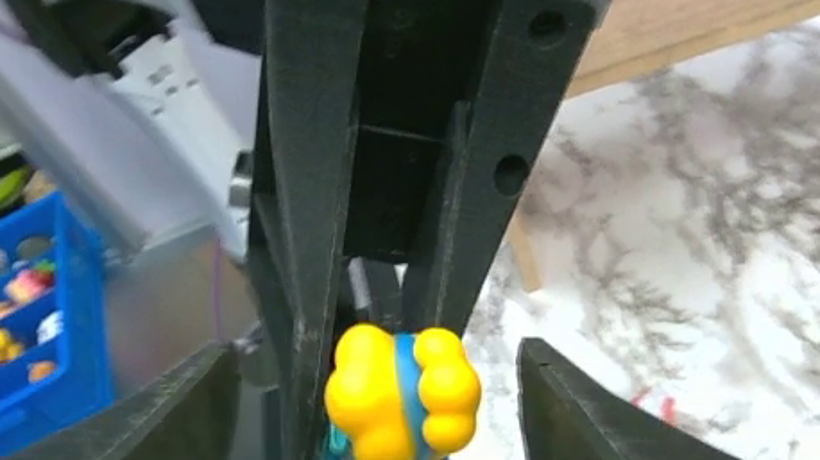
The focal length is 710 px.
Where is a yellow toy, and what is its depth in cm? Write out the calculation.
Position in the image: (403, 394)
Endpoints: (326, 408), (476, 413)
Size in pixels = √((476 − 326)² + (413 − 408)²) = 150 px
True size ≈ 2.8 cm
Depth = focal length × true size / size in pixels = 710 × 2.8 / 150 = 13.3 cm
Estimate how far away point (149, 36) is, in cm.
49.2
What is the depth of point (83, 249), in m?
0.898
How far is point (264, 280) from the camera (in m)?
0.202
